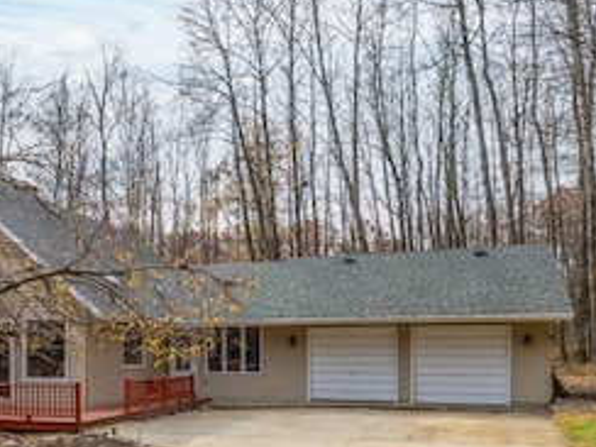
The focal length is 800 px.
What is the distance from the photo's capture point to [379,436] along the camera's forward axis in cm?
1370

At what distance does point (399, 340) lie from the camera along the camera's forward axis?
64.4ft

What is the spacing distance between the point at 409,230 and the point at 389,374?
13793 millimetres

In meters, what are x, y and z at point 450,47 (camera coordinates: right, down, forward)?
(5.44, -6.31, 31.67)

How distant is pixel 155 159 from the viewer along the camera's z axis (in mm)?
34752

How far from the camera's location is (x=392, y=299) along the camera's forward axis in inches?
775

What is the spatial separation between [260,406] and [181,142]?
17835 millimetres

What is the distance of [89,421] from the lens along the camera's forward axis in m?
14.6

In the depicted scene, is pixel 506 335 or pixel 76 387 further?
pixel 506 335

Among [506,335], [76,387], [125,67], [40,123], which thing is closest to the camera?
[40,123]

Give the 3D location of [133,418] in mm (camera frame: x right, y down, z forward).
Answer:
(-3451, 4082, 16080)

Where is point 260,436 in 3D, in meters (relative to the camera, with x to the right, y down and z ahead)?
(-0.67, 3.73, 13.71)

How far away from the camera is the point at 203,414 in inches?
706

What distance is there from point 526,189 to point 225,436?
2048cm

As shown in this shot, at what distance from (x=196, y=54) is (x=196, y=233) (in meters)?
7.26

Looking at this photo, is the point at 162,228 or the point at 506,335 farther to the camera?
the point at 162,228

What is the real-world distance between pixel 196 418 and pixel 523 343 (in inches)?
305

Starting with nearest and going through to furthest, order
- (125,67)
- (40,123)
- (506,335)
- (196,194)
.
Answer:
(40,123) < (506,335) < (125,67) < (196,194)

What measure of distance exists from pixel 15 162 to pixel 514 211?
26.1 metres

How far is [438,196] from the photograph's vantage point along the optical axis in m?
33.3

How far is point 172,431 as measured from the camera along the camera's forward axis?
571 inches

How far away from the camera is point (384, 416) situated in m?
17.2
